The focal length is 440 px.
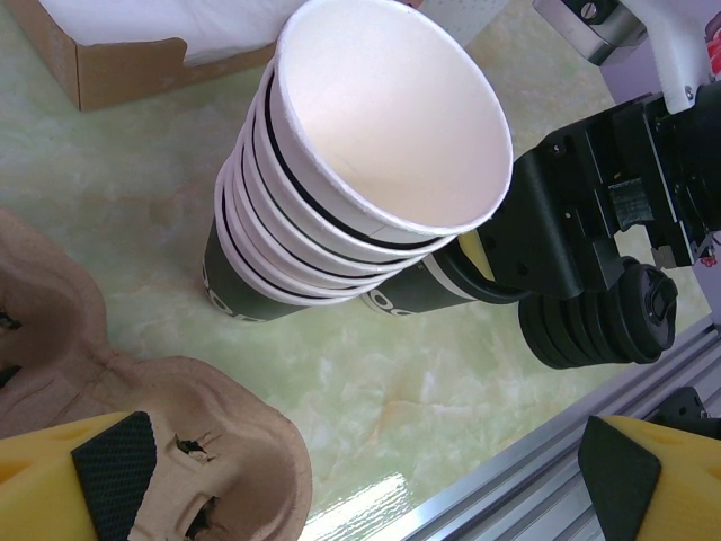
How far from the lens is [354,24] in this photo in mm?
153

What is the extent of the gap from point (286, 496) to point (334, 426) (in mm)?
104

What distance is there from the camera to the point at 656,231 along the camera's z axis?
0.528 ft

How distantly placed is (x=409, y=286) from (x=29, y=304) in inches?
7.62

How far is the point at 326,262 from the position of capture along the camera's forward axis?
156 millimetres

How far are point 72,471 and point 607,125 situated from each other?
0.185 meters

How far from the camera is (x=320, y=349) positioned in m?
0.311

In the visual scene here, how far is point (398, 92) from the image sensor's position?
0.182 m

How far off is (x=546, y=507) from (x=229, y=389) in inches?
12.22

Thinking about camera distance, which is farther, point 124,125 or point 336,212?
point 124,125

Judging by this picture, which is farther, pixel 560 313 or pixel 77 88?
pixel 560 313

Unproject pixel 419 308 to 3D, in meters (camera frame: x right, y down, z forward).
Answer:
(0.040, 0.026, 0.298)

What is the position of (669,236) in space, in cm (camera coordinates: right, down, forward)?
(10.8, -1.2, 15.3)

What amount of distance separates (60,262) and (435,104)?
0.165 m

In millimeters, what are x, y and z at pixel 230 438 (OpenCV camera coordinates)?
(-60, 78, 203)

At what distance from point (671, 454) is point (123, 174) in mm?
306

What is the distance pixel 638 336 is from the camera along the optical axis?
33.6 centimetres

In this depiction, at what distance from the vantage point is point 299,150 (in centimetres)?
12.2

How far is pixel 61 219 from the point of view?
0.843 ft

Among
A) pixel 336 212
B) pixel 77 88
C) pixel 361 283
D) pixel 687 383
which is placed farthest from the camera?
pixel 687 383

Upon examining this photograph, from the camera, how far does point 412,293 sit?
0.920 ft

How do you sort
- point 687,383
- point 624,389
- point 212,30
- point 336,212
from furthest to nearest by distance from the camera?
point 687,383, point 624,389, point 212,30, point 336,212
